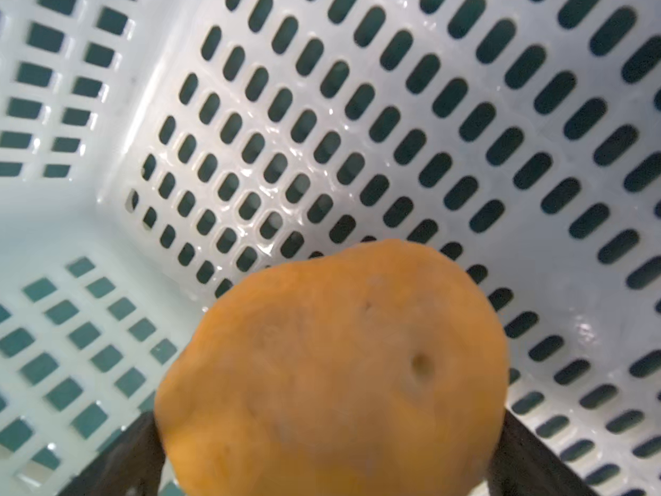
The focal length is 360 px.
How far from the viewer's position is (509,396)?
122 millimetres

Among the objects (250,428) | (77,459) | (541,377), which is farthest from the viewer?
(541,377)

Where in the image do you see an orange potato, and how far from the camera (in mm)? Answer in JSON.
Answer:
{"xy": [329, 396], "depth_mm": 75}

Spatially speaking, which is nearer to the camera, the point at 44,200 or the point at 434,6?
the point at 434,6

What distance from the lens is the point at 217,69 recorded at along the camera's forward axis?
0.372ft

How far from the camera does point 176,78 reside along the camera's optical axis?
0.118 meters

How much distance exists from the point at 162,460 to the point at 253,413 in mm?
39

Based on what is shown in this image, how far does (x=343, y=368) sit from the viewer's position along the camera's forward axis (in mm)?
76

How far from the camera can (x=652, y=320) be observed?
0.105 m

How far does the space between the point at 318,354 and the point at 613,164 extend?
89 millimetres

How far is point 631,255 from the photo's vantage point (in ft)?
0.335

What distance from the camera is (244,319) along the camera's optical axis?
0.273 feet

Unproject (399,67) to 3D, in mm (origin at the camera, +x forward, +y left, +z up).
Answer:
(101, -19, 48)

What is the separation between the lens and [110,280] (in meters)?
0.128

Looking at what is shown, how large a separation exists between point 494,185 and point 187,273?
113mm

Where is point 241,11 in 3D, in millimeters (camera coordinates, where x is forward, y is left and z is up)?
(106, 27, 68)

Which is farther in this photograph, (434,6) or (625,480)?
(625,480)

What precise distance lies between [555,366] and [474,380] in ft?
0.180
